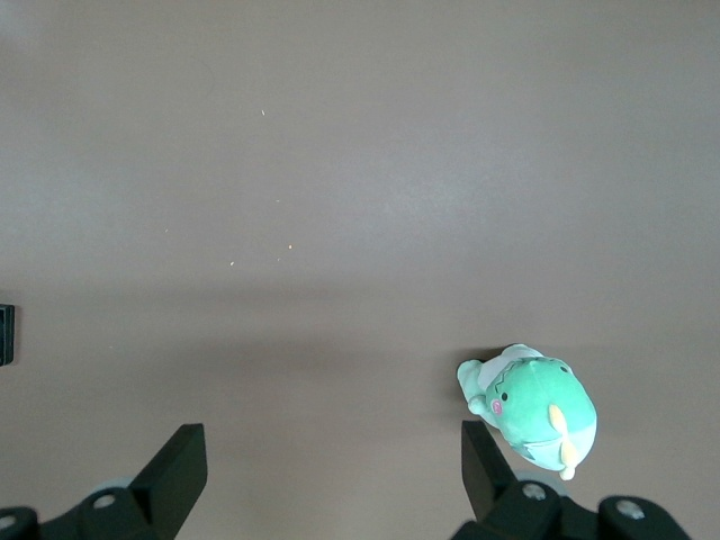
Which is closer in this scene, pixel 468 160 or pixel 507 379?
pixel 507 379

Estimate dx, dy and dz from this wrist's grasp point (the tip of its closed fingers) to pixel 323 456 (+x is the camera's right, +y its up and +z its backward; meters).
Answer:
(-0.044, -0.200, -0.447)

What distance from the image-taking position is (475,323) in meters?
0.59

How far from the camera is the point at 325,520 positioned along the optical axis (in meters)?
0.62

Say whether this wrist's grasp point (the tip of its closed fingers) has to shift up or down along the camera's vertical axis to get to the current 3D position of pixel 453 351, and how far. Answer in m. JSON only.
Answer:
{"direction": "down", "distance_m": 0.050}

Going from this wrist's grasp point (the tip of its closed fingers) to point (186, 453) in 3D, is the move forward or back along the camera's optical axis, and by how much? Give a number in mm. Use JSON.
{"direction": "back", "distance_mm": 29}

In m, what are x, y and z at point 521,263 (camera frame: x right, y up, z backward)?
(0.214, 0.011, -0.585)

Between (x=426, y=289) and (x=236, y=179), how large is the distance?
0.963ft

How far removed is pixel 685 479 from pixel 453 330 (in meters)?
0.40

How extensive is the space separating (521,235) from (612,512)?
1.714ft

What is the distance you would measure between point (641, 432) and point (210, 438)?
1.986 ft

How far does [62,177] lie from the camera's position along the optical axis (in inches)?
22.72

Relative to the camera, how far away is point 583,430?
41.7cm

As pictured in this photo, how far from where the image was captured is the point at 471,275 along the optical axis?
58.7cm

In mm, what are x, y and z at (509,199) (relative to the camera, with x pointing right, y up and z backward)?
(195, 96, -578)

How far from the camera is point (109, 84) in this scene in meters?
0.57

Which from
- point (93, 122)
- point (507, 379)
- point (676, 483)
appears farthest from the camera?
point (676, 483)

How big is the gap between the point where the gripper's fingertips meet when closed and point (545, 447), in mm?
336

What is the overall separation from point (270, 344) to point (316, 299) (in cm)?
8.9

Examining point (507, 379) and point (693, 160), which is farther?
point (693, 160)

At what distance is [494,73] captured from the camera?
1.849ft

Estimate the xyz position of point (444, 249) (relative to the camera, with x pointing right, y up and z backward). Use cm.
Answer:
(11.0, 3.0, -58.4)

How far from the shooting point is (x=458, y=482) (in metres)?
0.61

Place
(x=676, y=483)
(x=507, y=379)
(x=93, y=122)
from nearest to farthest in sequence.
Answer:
1. (x=507, y=379)
2. (x=93, y=122)
3. (x=676, y=483)

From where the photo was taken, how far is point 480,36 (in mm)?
559

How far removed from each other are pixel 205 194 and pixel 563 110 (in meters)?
0.48
